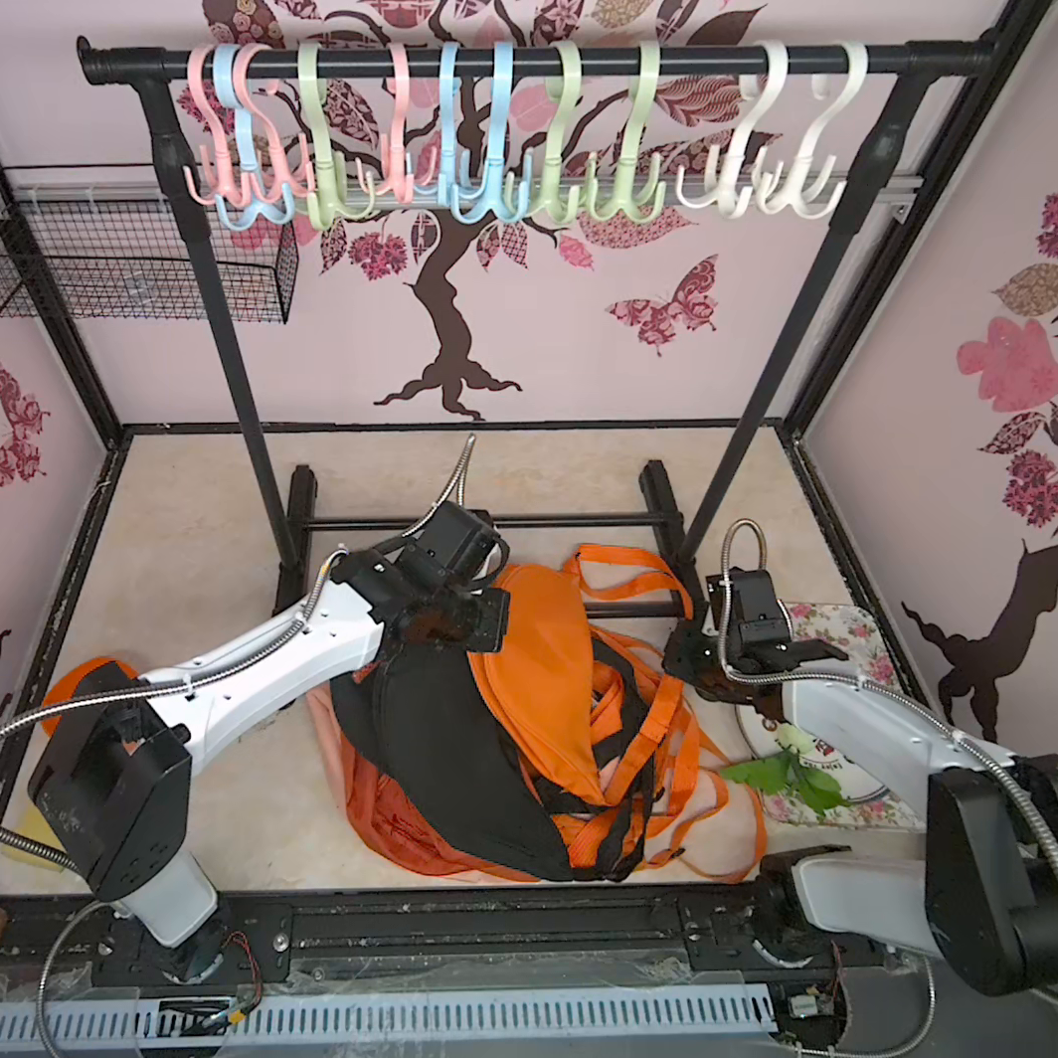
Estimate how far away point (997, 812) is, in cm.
43.6
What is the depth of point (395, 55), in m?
0.511
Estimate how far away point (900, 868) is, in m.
0.548
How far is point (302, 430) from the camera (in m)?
1.251
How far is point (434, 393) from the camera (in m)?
1.230
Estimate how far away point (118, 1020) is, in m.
0.709
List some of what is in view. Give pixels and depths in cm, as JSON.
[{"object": "blue hook", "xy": [224, 62], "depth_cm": 51.2}, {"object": "white slotted cable duct", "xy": [738, 1003], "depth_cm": 71.7}, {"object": "black base rail", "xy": [502, 940], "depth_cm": 76.2}, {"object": "black clothes rack", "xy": [906, 70], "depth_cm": 52.9}, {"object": "black wire basket", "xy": [96, 264], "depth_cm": 123.5}]
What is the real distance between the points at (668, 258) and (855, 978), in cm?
90.3
